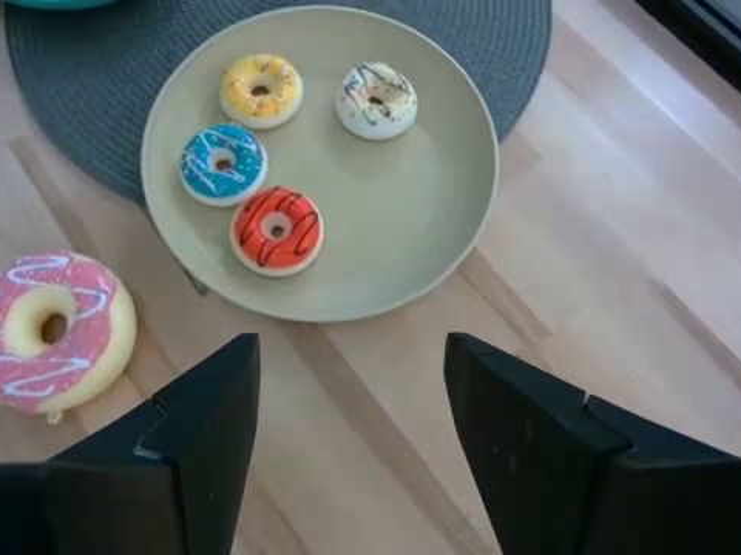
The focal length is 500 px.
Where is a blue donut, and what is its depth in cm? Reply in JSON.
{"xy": [219, 184], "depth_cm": 27.7}
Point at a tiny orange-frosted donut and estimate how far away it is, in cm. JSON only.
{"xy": [278, 232], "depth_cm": 27.6}
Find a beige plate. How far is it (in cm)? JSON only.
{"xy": [402, 191], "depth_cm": 29.6}
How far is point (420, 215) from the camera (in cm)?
29.1
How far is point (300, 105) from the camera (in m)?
0.31
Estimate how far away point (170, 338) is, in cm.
27.5
